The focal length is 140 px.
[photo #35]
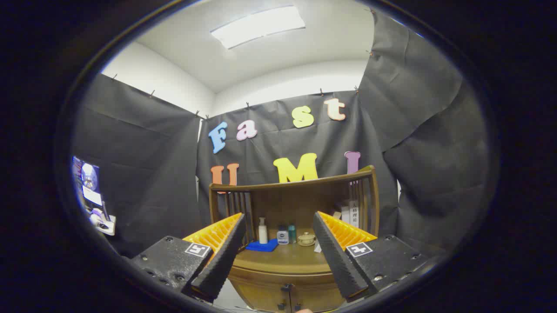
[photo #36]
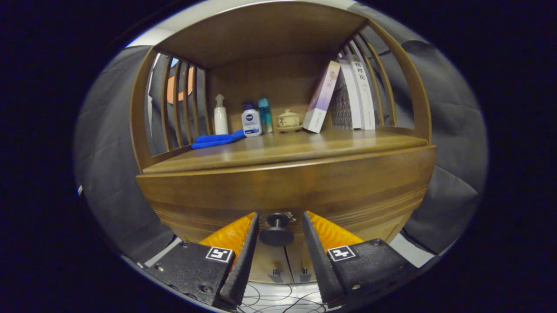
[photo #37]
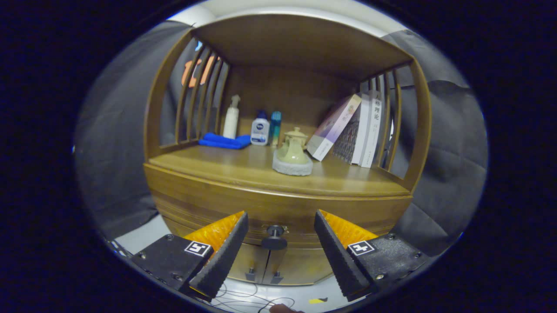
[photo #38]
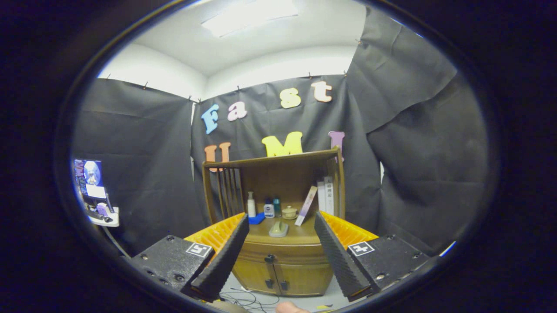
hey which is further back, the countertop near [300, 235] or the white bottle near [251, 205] the white bottle
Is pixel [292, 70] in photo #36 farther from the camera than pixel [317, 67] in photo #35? no
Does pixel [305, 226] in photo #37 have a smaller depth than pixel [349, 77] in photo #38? yes
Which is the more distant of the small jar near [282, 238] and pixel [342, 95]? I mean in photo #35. pixel [342, 95]
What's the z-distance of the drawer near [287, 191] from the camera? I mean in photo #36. 0.146 m
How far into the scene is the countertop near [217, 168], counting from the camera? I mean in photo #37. 0.217 m
